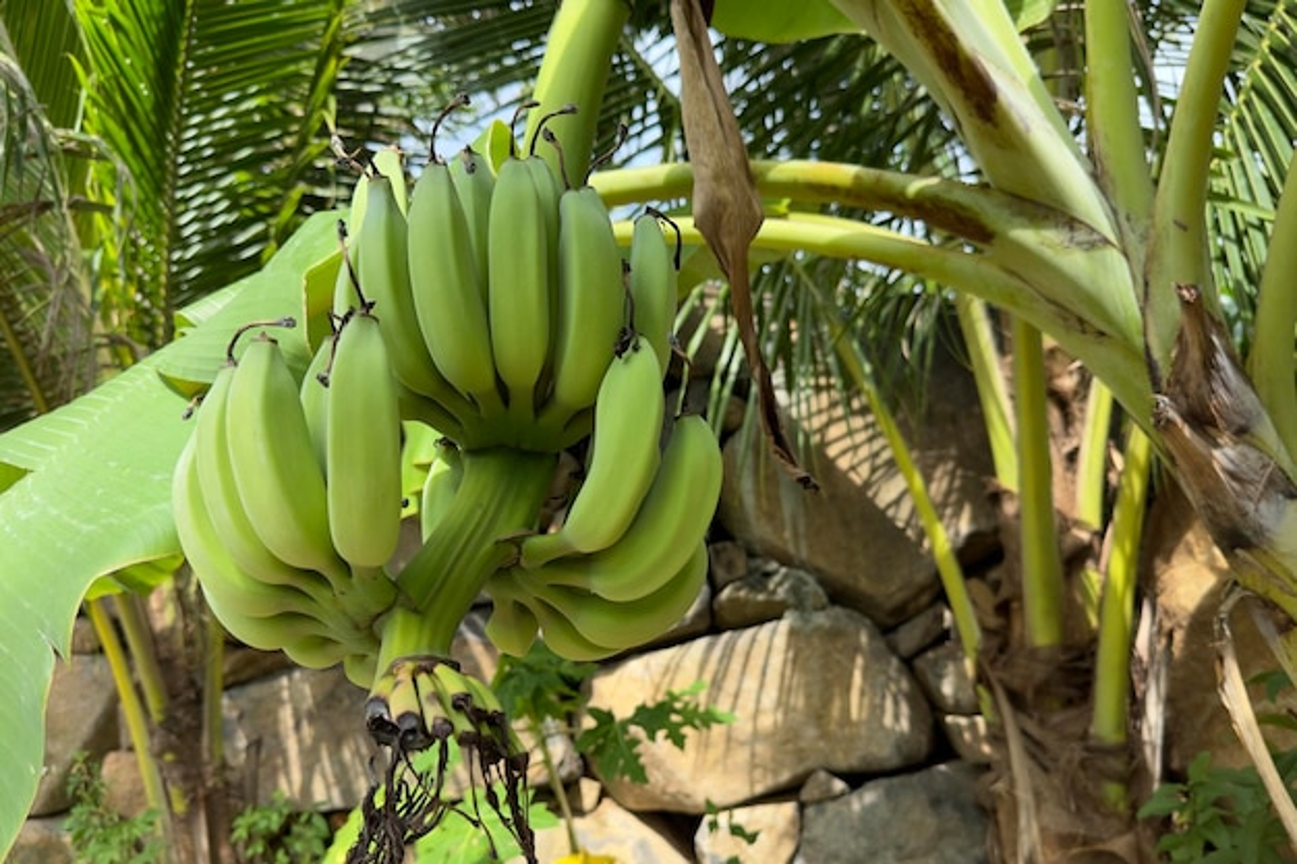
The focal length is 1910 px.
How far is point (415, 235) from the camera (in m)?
1.16
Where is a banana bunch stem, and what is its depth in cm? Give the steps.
Position in the image: (467, 548)
Endpoints: (382, 668), (529, 452)
Apparent size = √((529 - 382)² + (668 - 452)²) = 261 px
Physical size ≈ 14.8 cm
Depth = focal length × physical size / apparent size = 1910 × 14.8 / 261 = 108.3 cm
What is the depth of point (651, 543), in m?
1.12
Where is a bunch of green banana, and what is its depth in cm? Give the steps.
Position in the image: (272, 516)
Endpoints: (235, 338), (313, 666)
Apparent size = √((313 - 235)² + (666 - 338)²) = 337 px
Physical size ≈ 19.3 cm
Depth = focal length × physical size / apparent size = 1910 × 19.3 / 337 = 109.4 cm
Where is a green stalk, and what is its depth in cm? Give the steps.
Position in the image: (968, 214)
Endpoints: (599, 173), (1138, 318)
Apparent size = √((1138 - 599)² + (318 - 173)²) = 558 px
Physical size ≈ 45.0 cm
Depth = focal length × physical size / apparent size = 1910 × 45.0 / 558 = 154.0 cm
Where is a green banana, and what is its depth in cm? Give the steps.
Position in the image: (519, 284)
Endpoints: (516, 160), (523, 421)
Apparent size = √((523 - 516)² + (421 - 160)²) = 261 px
Physical size ≈ 15.9 cm
Depth = focal length × physical size / apparent size = 1910 × 15.9 / 261 = 116.4 cm
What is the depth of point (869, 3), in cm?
152.8
